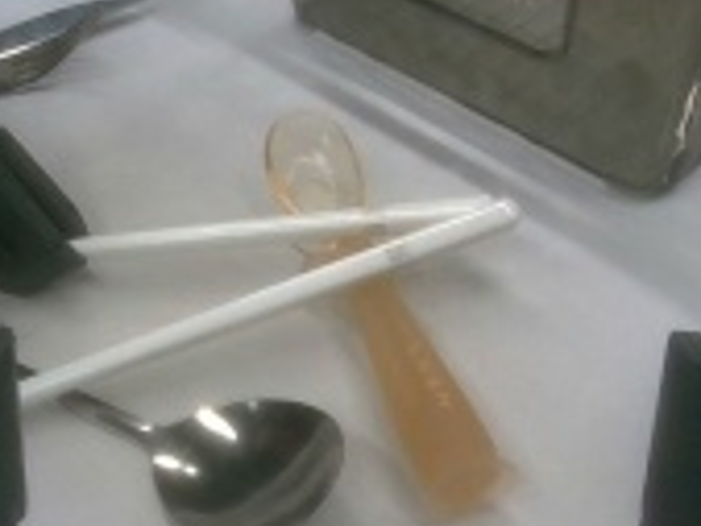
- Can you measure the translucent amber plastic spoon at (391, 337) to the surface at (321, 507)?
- 1.7 inches.
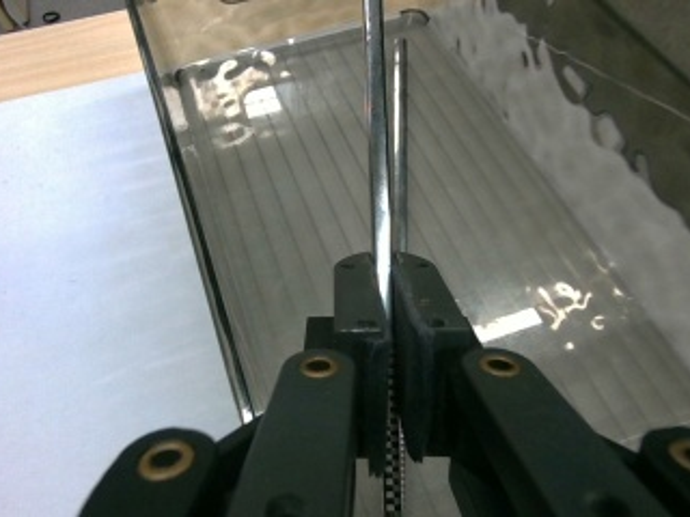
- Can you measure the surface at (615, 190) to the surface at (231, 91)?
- 7.3 inches.
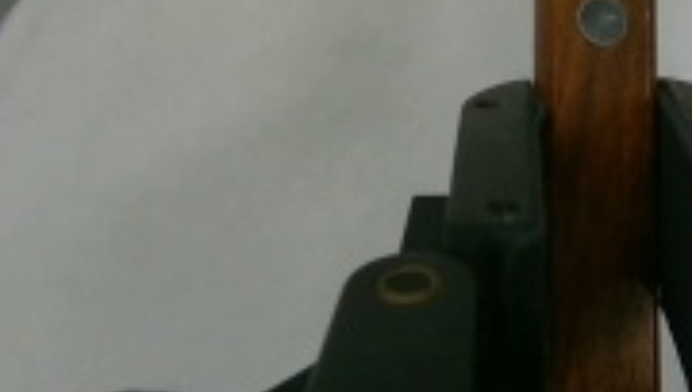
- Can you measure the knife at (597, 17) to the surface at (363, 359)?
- 1.7 inches.
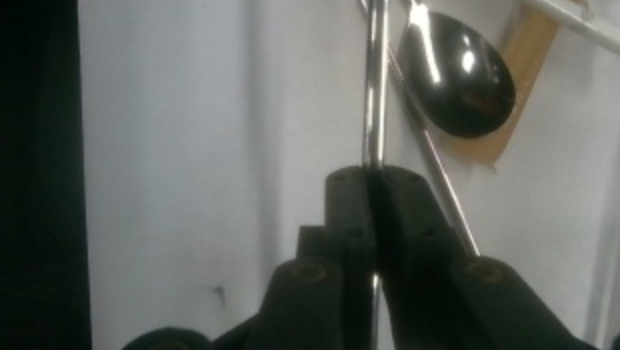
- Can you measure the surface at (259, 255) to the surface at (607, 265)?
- 6.4 inches.
